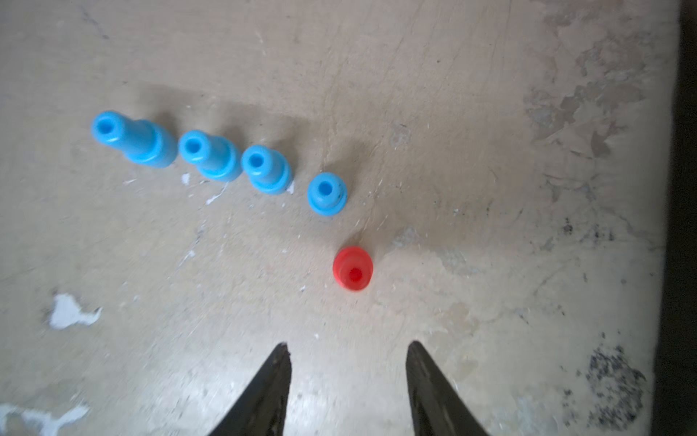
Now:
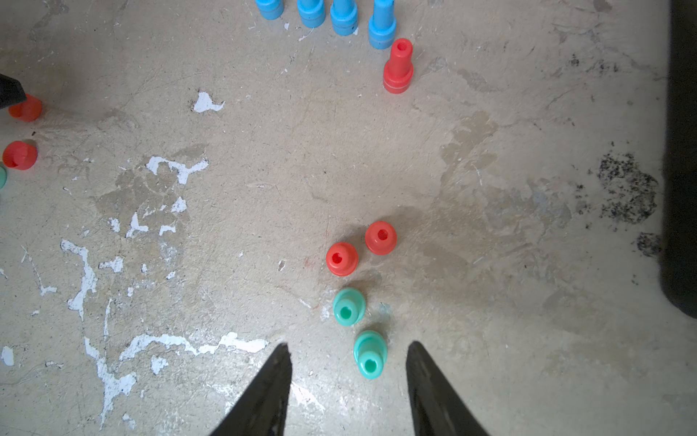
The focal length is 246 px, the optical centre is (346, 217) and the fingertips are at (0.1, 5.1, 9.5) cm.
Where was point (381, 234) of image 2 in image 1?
out of view
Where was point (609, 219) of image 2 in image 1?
[596, 428]
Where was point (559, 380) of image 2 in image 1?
out of view
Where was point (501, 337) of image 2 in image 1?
out of view
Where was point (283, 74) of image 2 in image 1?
[188, 259]
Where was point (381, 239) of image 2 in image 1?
out of view
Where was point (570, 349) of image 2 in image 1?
out of view
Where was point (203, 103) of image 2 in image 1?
[66, 312]
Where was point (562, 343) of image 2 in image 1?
out of view
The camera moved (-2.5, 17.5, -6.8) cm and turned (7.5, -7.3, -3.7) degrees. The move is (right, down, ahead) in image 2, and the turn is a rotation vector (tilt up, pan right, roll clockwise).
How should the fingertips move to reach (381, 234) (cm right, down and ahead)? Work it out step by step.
Match in image 1: out of view, so can't triangulate
Depth ~ 18.1 cm
Right of the camera = (x - centre x) * depth / focal length = (381 - 346) * 18.1 / 246 = 2.6 cm
Down from the camera = (y - centre y) * depth / focal length = (234 - 217) * 18.1 / 246 = 1.3 cm
From the fingertips = (right, down, depth) - fingertips = (2.6, 1.3, 18.1) - (0.1, 5.1, 9.5) = (2.5, -3.8, 8.6) cm
Would closing now pinch that exact spot? no
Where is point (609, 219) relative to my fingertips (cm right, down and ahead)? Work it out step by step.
Match in image 1: (596, 428)
Lens distortion: small
With the camera's turn undone = (596, 428) rotated by (-7.5, 7.3, 3.7) degrees = (699, 561)
Parallax in y = 561 - 219 = 342 px
Pixels from centre = 561 - 217 = 344 px
Depth = (focal length * move down - pixels from centre * move ahead) / parallax = (246 * 17.5 - 344 * (-6.8)) / 342 = (4305 - (-2339.2)) / 342 = 6644.2 / 342 = 19.4 cm
Right of the camera ~ 20.9 cm
Down from the camera ~ 0.2 cm
From the fingertips = (right, down, depth) - fingertips = (20.9, 0.2, 19.4) - (0.1, 5.1, 9.5) = (20.8, -4.9, 9.9) cm
Would closing now pinch that exact spot? no
